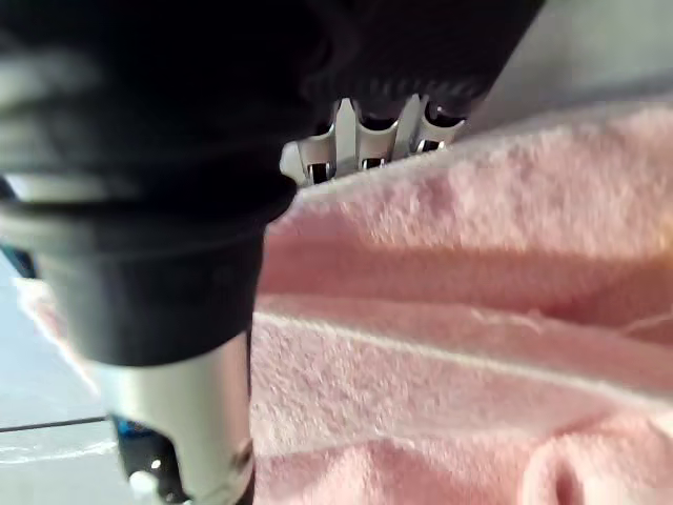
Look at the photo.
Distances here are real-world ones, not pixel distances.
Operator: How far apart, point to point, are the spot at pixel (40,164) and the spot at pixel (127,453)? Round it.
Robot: 5 cm
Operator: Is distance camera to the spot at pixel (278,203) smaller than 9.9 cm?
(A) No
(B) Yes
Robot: (B)
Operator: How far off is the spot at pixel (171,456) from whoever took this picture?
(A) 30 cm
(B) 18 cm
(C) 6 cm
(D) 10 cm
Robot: (C)
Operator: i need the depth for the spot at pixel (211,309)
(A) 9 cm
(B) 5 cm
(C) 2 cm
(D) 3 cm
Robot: (B)
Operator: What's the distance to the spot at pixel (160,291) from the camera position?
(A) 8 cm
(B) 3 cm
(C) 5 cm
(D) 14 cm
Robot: (C)
